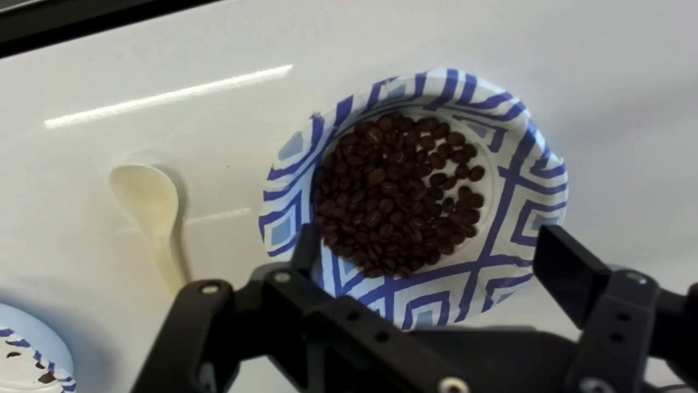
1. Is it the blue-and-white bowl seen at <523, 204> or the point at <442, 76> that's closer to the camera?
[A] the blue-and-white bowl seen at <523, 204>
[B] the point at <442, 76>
B
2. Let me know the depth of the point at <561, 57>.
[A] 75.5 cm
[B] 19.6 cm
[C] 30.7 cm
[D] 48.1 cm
B
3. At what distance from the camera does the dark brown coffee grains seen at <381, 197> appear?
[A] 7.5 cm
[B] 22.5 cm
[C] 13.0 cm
B
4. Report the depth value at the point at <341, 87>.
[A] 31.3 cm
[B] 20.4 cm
B
